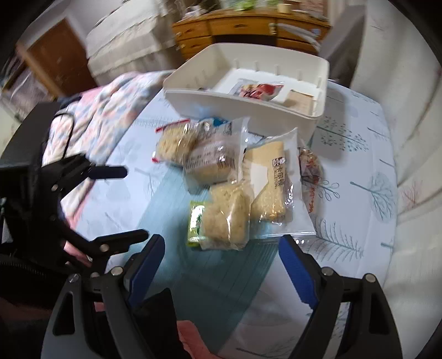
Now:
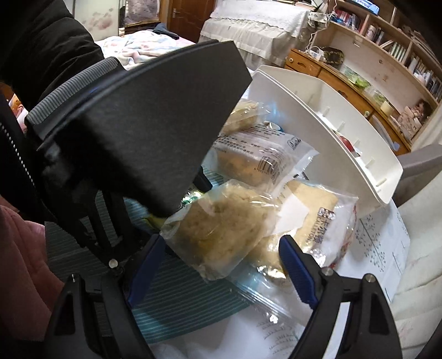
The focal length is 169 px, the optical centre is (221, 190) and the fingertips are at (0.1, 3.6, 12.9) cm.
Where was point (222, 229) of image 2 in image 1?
[226, 220]
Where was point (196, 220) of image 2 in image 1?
[212, 225]
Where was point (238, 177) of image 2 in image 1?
[214, 178]
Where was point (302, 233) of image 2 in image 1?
[271, 185]
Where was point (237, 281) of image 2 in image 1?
[258, 236]
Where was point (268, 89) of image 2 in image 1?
[184, 97]
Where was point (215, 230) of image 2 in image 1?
[224, 223]
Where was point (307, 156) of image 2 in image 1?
[243, 128]
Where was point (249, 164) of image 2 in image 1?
[213, 168]
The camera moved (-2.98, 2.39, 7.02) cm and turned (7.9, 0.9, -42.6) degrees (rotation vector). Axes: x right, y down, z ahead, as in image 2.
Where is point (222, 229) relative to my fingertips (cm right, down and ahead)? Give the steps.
In image 1: (226, 220)
Lens distortion: small
Corrected for the turn = (226, 220) rotated by (-7.9, -0.9, 42.6) degrees = (193, 237)
Parallax in x = 193 - 222 = -29 px
Pixels from centre = 193 - 221 = -28 px
Depth = (focal length × move right - pixels from centre × move ahead) / parallax = (169 × (-2.98) - (-28) × 7.02) / (-29) = (-503.62 - (-196.56)) / (-29) = -307.06 / (-29) = 10.6 cm
Right of the camera = (x - centre x) × depth / focal length = (222 - 221) × 10.6 / 169 = 0.1 cm
Down from the camera = (y - centre y) × depth / focal length = (229 - 190) × 10.6 / 169 = 2.4 cm
Offset = (right, down, depth) - fingertips = (0.1, 2.4, 10.6) - (0.1, 3.6, 12.9) = (0.0, -1.2, -2.3) cm
Between the fingers? maybe
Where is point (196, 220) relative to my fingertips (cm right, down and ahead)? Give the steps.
In image 1: (212, 225)
Lens distortion: small
Corrected for the turn = (212, 225) rotated by (-7.9, -0.9, 42.6) degrees = (179, 231)
Parallax in x = 179 - 196 = -17 px
Pixels from centre = 179 - 221 = -42 px
Depth = (focal length × move right - pixels from centre × move ahead) / parallax = (169 × (-2.98) - (-42) × 7.02) / (-17) = (-503.62 - (-294.84)) / (-17) = -208.78 / (-17) = 12.3 cm
Right of the camera = (x - centre x) × depth / focal length = (196 - 221) × 12.3 / 169 = -1.8 cm
Down from the camera = (y - centre y) × depth / focal length = (220 - 190) × 12.3 / 169 = 2.2 cm
Offset = (right, down, depth) - fingertips = (-1.8, 2.2, 12.3) - (0.1, 3.6, 12.9) = (-1.9, -1.4, -0.6) cm
Between the fingers? maybe
